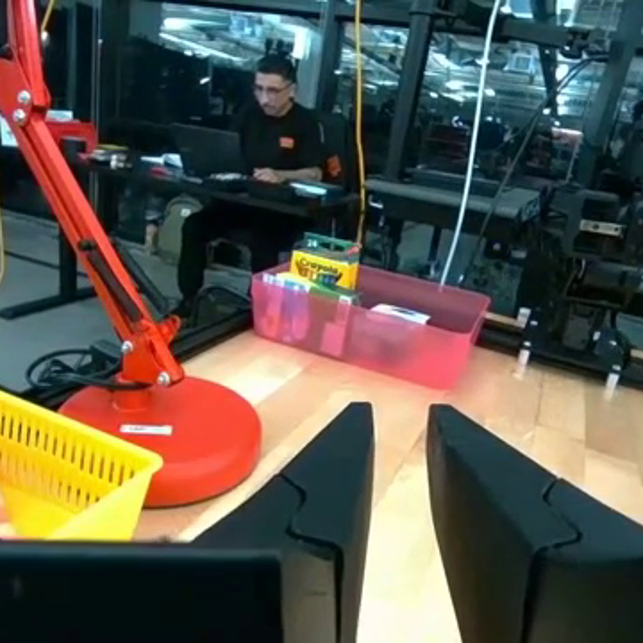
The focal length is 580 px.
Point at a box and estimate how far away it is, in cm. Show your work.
Pixel: (331, 327)
Edges: (252, 290), (472, 345)
Size in pixels = √((472 - 252)² + (345 - 290)²) = 227 px
True size ≈ 24.9 cm
Distance from the camera = focal length × true size / size in pixels = 580 × 24.9 / 227 = 63.6 cm
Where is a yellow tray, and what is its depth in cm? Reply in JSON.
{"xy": [74, 474], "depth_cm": 34.4}
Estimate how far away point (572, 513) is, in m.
0.065
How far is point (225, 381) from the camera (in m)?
0.554
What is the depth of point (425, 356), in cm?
60.5
